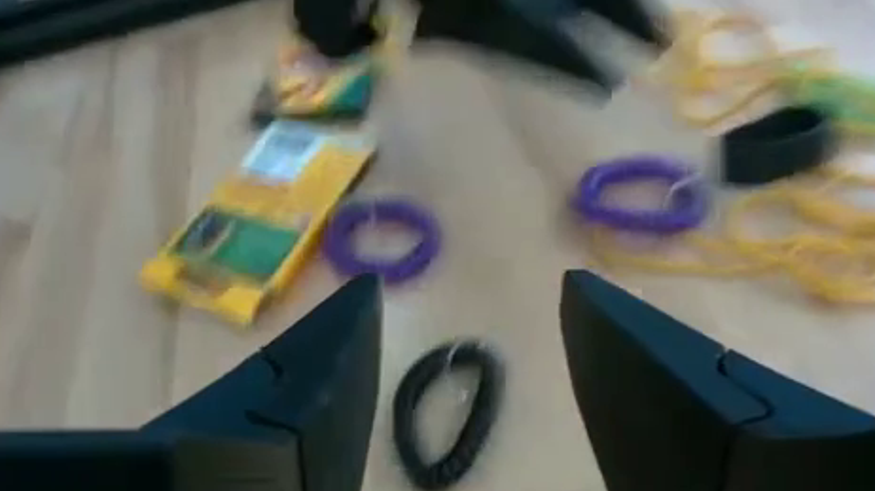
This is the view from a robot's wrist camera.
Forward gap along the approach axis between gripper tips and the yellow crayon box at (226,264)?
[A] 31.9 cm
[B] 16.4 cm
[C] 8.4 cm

B

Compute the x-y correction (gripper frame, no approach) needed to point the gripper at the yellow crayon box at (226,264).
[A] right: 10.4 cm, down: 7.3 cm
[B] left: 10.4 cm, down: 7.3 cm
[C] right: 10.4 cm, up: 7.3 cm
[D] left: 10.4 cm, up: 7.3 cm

B

